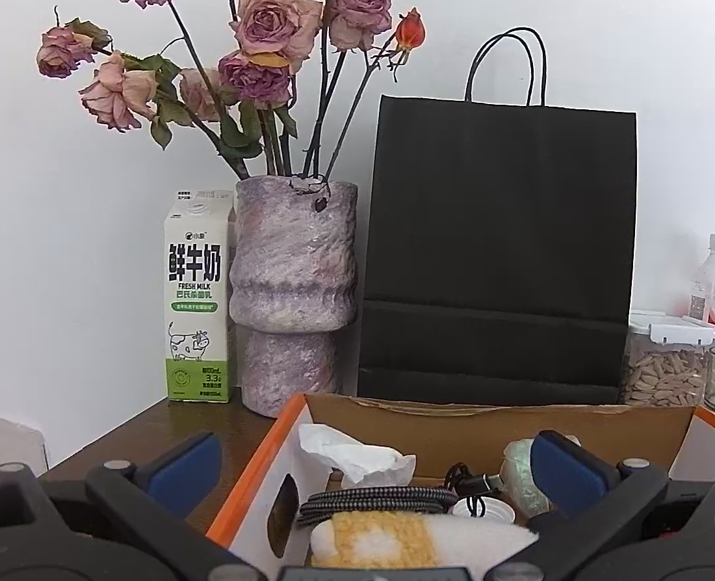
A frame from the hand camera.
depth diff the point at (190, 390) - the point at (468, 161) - 7.3 centimetres
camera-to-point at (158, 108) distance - 41.2 centimetres
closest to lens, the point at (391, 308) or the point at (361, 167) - the point at (391, 308)
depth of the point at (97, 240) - 63.5 centimetres
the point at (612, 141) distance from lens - 39.5 centimetres
